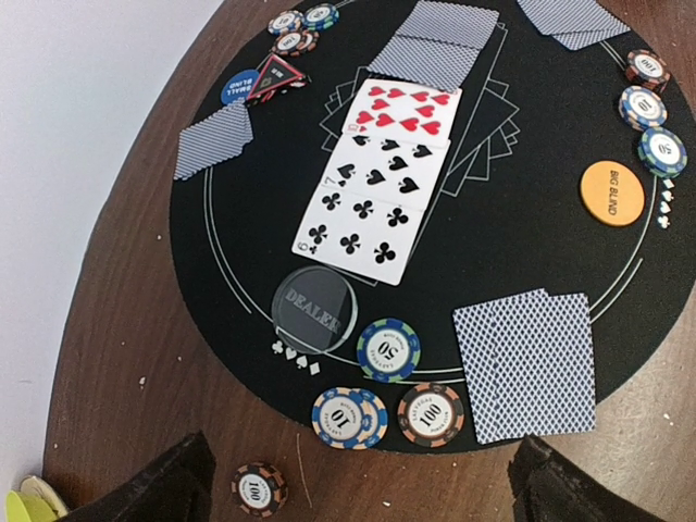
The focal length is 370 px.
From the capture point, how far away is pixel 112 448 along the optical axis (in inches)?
11.12

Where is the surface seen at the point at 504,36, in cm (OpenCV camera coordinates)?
(13.0, -21.0, 26.2)

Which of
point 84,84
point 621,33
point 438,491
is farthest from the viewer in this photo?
point 84,84

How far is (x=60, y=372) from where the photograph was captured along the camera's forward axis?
0.335 meters

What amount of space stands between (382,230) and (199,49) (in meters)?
0.383

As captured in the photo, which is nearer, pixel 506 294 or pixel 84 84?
pixel 506 294

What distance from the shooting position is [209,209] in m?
0.305

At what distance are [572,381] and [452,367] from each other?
7.6cm

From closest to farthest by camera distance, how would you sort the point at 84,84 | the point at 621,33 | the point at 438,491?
the point at 438,491
the point at 621,33
the point at 84,84

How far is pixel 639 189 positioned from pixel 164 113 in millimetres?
487

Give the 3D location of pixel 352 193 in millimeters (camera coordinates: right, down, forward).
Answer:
(-4, -58, 263)

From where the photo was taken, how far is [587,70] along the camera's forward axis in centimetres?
23.2

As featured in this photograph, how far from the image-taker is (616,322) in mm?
189

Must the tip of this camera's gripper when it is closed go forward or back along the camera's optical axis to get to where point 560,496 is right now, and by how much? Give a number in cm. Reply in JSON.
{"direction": "back", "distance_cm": 2.9}

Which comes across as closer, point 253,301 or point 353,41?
point 253,301

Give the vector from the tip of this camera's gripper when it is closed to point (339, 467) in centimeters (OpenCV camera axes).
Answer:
(-1.3, 7.7, 12.8)

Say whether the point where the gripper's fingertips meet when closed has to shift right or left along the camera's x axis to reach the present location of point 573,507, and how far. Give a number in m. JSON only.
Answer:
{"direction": "right", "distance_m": 0.046}

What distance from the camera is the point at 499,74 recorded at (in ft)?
0.834

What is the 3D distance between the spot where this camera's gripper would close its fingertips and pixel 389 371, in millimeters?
127

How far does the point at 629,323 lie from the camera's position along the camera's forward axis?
7.32 inches

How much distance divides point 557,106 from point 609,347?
0.180 metres

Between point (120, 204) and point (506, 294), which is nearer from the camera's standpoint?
point (506, 294)

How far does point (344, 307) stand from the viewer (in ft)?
0.782

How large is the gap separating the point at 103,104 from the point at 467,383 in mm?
476

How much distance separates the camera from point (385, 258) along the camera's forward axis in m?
0.244

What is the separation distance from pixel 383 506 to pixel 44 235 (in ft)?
1.430

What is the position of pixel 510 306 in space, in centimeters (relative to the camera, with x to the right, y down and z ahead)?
(9.4, 2.1, 21.2)
